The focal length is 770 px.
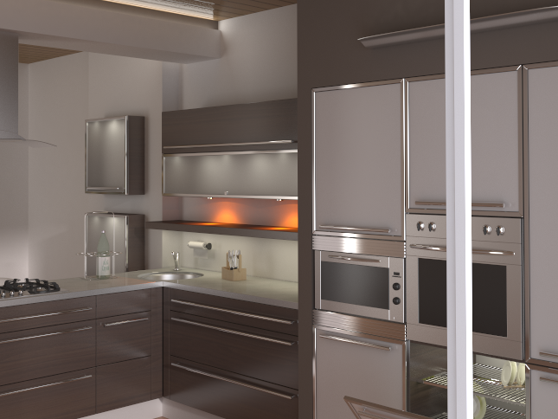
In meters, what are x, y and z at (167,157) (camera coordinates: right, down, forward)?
(-0.79, -0.37, 5.40)

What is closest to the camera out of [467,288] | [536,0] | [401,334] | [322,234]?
[467,288]

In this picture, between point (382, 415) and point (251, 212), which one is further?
point (251, 212)

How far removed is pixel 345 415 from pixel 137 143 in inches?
111

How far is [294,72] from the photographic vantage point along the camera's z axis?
4.91m

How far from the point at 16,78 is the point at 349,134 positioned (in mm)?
2032

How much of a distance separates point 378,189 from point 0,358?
7.53 ft

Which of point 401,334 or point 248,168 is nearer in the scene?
point 401,334

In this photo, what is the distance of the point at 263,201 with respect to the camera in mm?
5163

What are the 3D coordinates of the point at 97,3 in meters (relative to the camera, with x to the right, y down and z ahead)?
(-1.14, -1.29, 4.76)

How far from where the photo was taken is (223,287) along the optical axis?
4749 mm

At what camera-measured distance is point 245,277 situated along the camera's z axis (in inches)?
200

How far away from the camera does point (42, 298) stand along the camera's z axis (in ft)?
14.7

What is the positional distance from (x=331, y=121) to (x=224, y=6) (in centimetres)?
151

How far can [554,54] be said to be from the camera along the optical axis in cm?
303

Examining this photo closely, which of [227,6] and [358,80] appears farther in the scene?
[227,6]

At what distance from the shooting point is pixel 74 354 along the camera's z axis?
463cm

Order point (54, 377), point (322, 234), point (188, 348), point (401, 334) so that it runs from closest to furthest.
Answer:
1. point (401, 334)
2. point (322, 234)
3. point (54, 377)
4. point (188, 348)

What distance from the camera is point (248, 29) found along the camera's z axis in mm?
5211

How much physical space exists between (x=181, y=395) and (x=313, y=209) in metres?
1.70

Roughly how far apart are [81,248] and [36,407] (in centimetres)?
255

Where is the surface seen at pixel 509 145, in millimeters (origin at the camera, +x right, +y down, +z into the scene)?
(970, -271, 3199)

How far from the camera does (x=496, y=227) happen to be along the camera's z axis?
3243 millimetres
